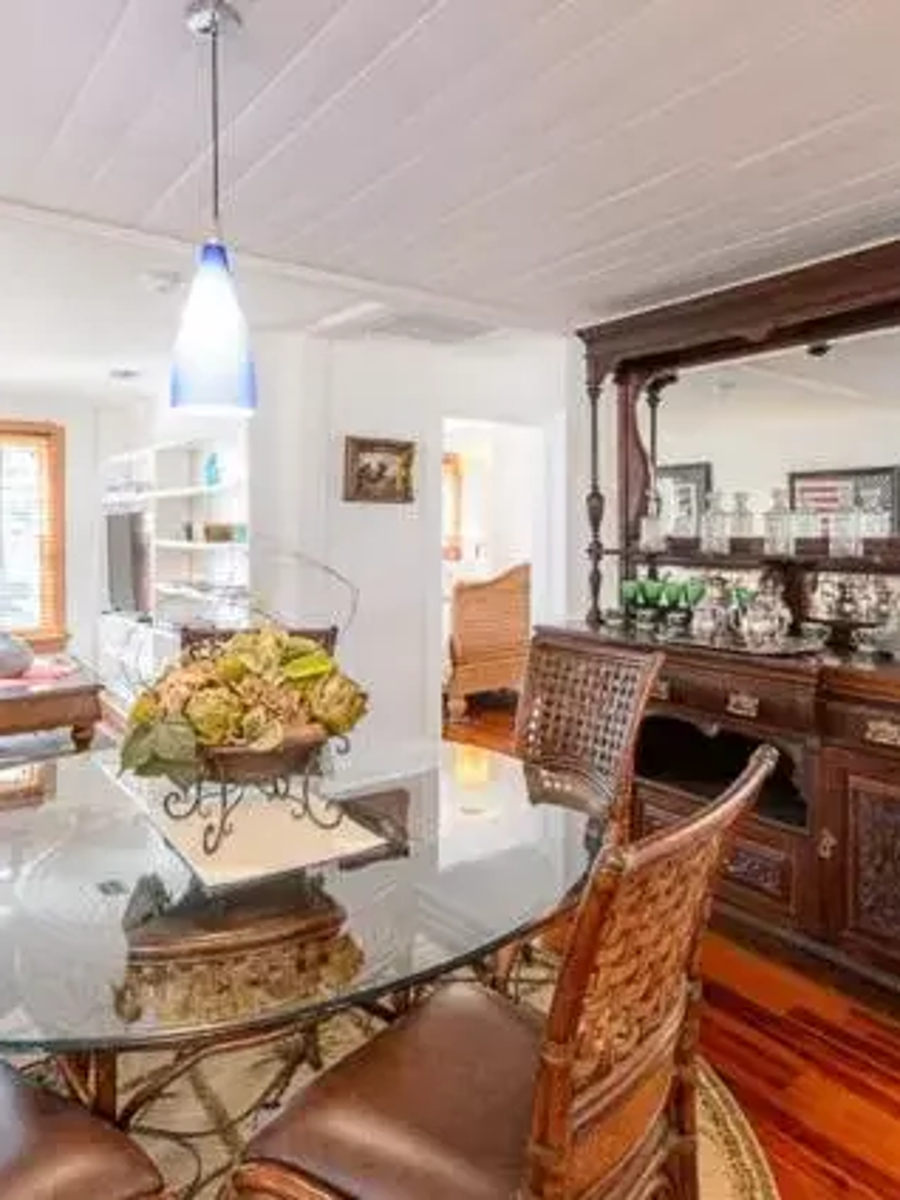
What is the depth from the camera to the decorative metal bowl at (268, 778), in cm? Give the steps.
Edges: (161, 804), (323, 776)
True size across the view ≈ 30.1 cm
Apparent size = √((323 - 161)² + (804 - 776)²) = 164 px
Focal length ≈ 900 px
Distance = focal length · true size / apparent size = 900 · 30.1 / 164 = 165.2 cm
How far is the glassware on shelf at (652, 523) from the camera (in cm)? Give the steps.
Edges: (652, 493), (651, 553)
True size across the view ≈ 24.5 cm
Apparent size = √((652 - 651)² + (553 - 493)²) = 60 px
Distance = focal length · true size / apparent size = 900 · 24.5 / 60 = 367.5 cm
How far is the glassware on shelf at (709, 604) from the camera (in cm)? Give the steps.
Edges: (716, 576), (707, 641)
True size across the view ≈ 23.3 cm
Apparent size = √((716 - 707)² + (641 - 576)²) = 66 px
Distance = focal length · true size / apparent size = 900 · 23.3 / 66 = 317.7 cm
